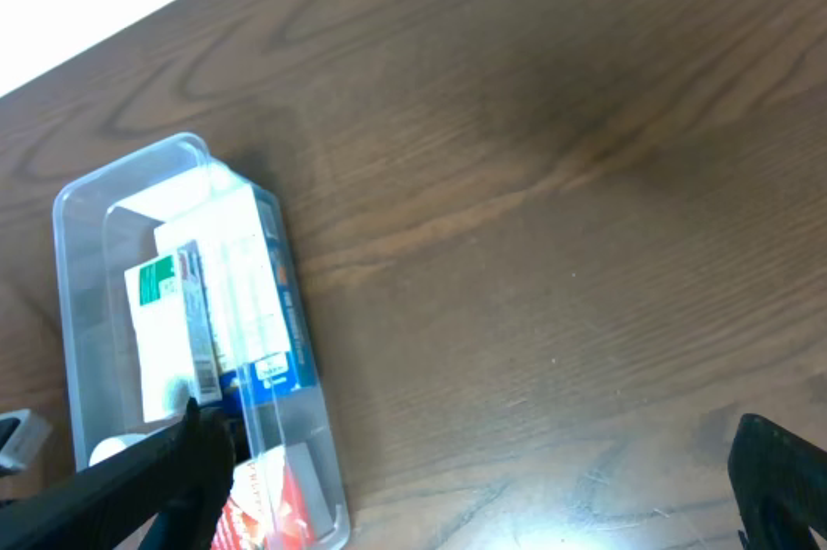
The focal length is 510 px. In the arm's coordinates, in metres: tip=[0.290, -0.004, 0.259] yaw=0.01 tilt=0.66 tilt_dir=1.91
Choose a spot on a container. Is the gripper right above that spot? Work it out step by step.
Container: at (154, 185)
Where the gripper would land: (576, 391)
Offset right in the image ≈ -0.309 m
Offset up in the image ≈ 0.151 m
Image right, in the arm's axes = (cos(yaw), sin(yaw)) = (cos(0.01), sin(0.01)) = (1.000, 0.010)
Image up, in the arm's axes = (-sin(yaw), cos(yaw)) = (-0.010, 1.000)
Move = offset right * image right + offset up * image up = -0.309 * (1.000, 0.010) + 0.151 * (-0.010, 1.000) = (-0.311, 0.148) m
New position = tip + move = (0.290, -0.004) + (-0.311, 0.148) = (-0.021, 0.144) m
Distance to move = sqrt((-0.311)^2 + 0.148^2) = 0.344 m
Lined up (within 0.02 m)? 0.344 >= 0.02, so no
